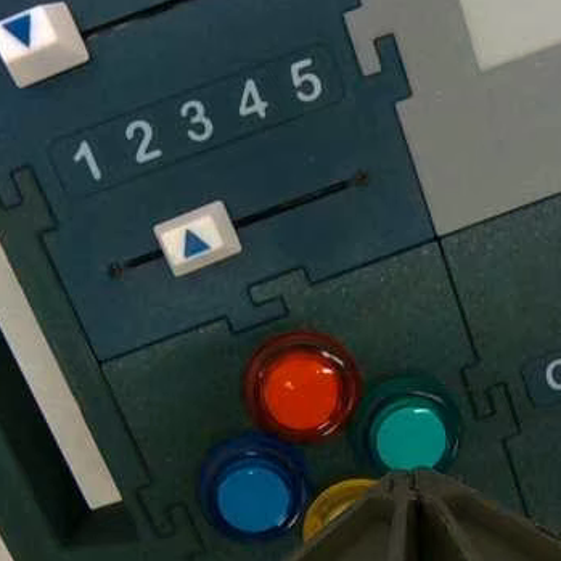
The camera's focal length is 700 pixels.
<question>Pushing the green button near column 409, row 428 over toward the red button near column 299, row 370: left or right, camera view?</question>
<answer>left</answer>
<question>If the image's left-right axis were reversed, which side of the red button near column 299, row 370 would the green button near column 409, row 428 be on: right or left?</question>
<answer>left</answer>
